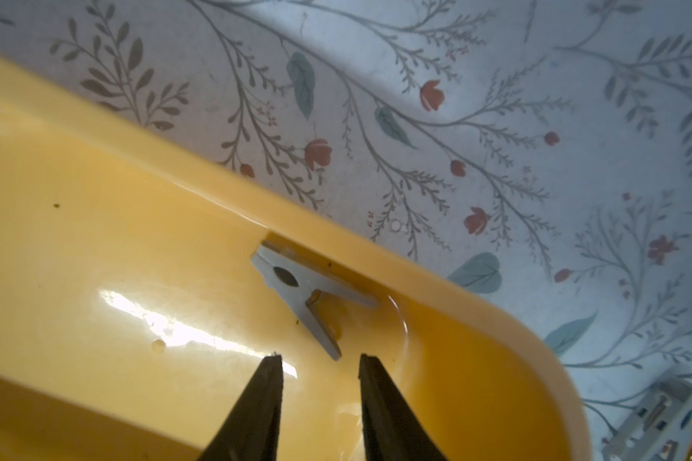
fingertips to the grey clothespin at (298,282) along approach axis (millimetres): 24
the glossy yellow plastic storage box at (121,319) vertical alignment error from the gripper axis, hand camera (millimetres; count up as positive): +4
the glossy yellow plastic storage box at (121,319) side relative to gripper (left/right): left
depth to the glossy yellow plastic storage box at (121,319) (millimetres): 112
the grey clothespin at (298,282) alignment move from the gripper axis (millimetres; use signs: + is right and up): (-10, +20)
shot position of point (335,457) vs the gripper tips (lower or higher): lower
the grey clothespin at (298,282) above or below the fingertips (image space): above
